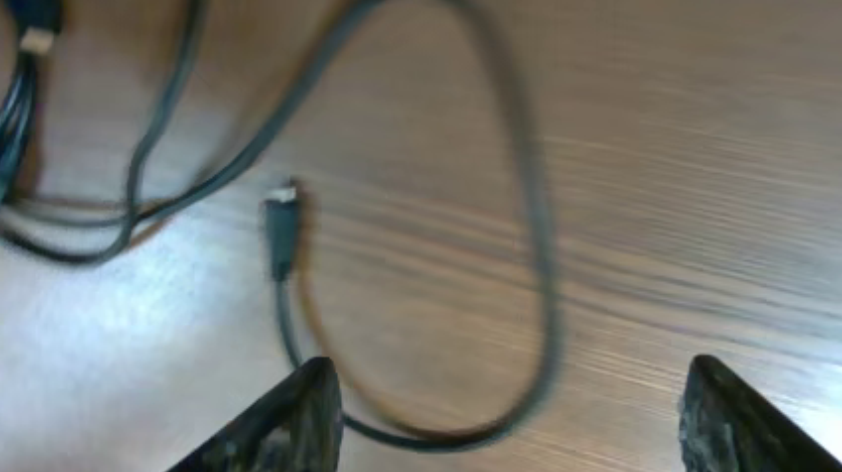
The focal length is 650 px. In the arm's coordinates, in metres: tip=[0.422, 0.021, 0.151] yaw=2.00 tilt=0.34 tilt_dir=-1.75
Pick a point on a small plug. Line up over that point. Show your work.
Small plug: pixel (284, 197)
Where the gripper would land: (628, 168)
Gap right in the picture ≈ -0.156 m
Gap up in the picture ≈ -0.026 m
Picture right, in the arm's axes = (cos(yaw), sin(yaw)) = (cos(2.00), sin(2.00)) = (-0.416, 0.909)
Picture up, in the arm's axes = (-sin(yaw), cos(yaw)) = (-0.909, -0.416)
Move = gap right × picture right + gap up × picture up = -0.156 × (-0.416, 0.909) + (-0.026) × (-0.909, -0.416) = (0.089, -0.131) m
Target = tip + move = (0.422, 0.021) + (0.089, -0.131) = (0.511, -0.110) m
Length of the move = √(0.089² + (-0.131)²) = 0.158 m
Already lined up (within 0.02 m)? 0.158 ≥ 0.02, so no
